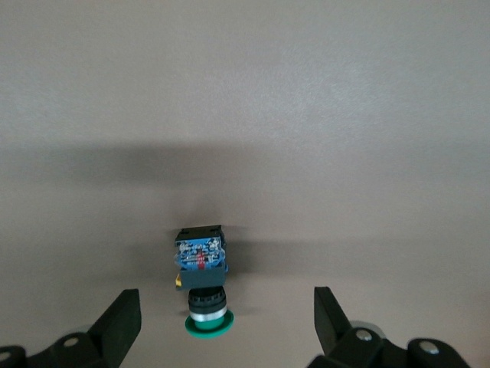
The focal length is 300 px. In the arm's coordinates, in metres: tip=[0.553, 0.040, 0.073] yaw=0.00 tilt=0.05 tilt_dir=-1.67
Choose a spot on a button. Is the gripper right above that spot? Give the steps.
Button: at (201, 285)
Going straight down, the gripper lands at: (232, 246)
Gap right in the image ≈ -0.021 m
Gap up in the image ≈ -0.018 m
Image right, in the arm's axes = (cos(yaw), sin(yaw)) = (cos(0.00), sin(0.00)) = (1.000, 0.000)
Image up, in the arm's axes = (-sin(yaw), cos(yaw)) = (0.000, 1.000)
Move = gap right * image right + gap up * image up = -0.021 * (1.000, 0.000) + (-0.018) * (0.000, 1.000) = (-0.021, -0.018) m
Target = tip + move = (0.553, 0.040) + (-0.021, -0.018) = (0.532, 0.022) m
Length of the move = sqrt((-0.021)^2 + (-0.018)^2) = 0.028 m
Lined up (within 0.02 m)? 0.028 >= 0.02, so no
